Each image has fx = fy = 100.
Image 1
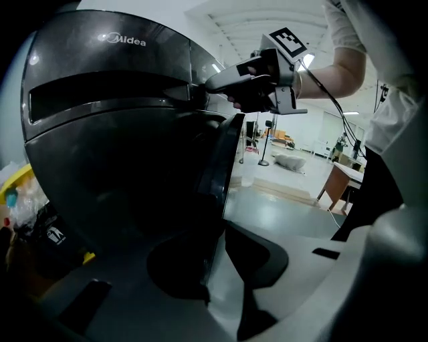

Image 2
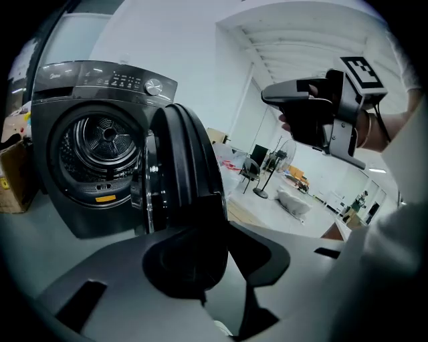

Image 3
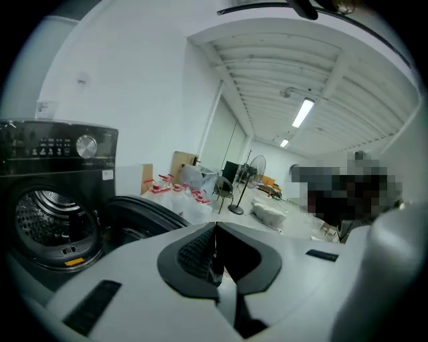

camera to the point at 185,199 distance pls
1.038 m
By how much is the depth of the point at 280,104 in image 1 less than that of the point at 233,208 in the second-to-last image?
1.219 m
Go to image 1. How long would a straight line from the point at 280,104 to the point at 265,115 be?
6.367 m
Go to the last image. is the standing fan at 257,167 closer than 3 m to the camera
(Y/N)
Y
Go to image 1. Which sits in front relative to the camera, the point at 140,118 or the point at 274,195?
the point at 140,118
